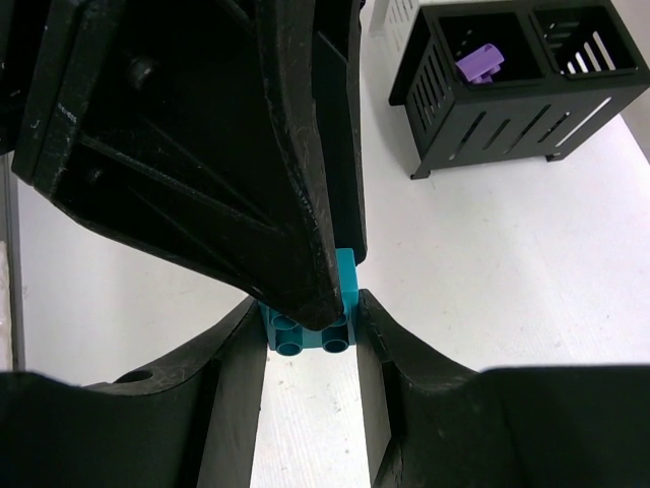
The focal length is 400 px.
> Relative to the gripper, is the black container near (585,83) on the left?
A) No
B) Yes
A)
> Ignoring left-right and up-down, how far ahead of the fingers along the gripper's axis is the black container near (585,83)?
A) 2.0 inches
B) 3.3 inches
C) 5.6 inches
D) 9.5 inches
D)
